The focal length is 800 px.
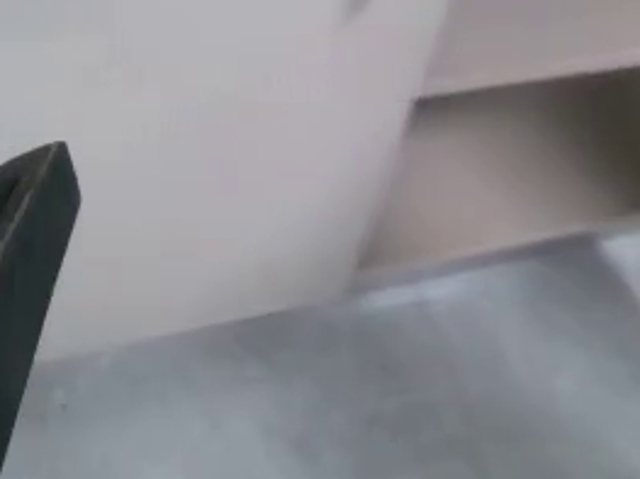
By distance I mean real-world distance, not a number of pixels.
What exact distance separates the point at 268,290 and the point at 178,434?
0.609 feet

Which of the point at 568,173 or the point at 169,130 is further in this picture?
the point at 568,173

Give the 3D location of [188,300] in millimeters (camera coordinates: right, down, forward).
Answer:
(-114, 51, 687)

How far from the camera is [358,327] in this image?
86.6cm

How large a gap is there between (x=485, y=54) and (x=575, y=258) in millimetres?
452

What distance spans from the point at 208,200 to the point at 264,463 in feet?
1.143

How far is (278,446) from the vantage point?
79.8cm

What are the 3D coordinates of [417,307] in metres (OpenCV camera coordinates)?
(0.107, 0.074, 0.887)

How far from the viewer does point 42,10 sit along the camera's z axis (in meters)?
0.356

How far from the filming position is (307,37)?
0.433 m

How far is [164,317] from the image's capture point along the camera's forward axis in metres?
0.706

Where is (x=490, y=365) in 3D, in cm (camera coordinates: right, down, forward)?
(18.3, 13.6, 87.0)

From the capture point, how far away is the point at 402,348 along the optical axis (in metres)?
0.863

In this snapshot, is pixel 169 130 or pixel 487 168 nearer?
pixel 169 130

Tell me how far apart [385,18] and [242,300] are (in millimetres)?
350

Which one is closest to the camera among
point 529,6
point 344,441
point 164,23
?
point 164,23

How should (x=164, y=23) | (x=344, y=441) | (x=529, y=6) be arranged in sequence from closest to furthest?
(x=164, y=23) → (x=529, y=6) → (x=344, y=441)

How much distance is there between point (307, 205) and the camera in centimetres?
59.8

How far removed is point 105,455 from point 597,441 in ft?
1.652

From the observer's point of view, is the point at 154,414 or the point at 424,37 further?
the point at 154,414

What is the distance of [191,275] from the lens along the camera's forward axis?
25.31 inches

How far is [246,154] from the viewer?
51.0 cm

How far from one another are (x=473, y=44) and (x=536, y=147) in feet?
1.082
